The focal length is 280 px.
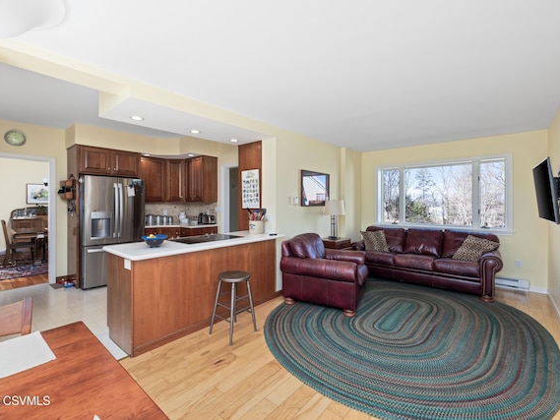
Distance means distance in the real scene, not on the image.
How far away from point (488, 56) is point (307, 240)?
256cm

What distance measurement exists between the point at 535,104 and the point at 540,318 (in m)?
2.33

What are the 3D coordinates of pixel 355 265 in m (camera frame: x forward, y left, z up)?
(3.13, -0.84, -0.61)

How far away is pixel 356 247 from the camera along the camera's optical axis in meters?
4.88

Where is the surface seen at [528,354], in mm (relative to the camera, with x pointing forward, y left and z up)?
(2401, -2104, -1223)

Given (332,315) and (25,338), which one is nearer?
(25,338)

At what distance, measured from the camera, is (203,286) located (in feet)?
9.65

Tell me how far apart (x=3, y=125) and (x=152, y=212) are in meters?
2.52

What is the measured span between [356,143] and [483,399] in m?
3.88

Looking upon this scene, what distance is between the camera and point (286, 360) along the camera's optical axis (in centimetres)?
233

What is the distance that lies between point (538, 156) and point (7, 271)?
904 cm

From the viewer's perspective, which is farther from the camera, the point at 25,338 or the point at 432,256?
the point at 432,256

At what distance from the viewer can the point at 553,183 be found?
2.46 meters

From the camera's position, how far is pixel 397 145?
200 inches

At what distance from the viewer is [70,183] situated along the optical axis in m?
4.21

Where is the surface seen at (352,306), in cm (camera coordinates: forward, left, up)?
(315, -81, -107)

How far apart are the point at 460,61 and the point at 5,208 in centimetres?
900

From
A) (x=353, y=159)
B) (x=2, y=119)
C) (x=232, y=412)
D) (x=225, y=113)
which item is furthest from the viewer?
(x=353, y=159)

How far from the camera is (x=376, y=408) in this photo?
180 centimetres

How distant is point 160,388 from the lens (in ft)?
6.54

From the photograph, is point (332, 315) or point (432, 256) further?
point (432, 256)

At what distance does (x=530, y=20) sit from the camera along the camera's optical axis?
168 centimetres

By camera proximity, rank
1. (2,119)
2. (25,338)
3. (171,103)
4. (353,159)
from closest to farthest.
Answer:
(25,338) → (171,103) → (2,119) → (353,159)
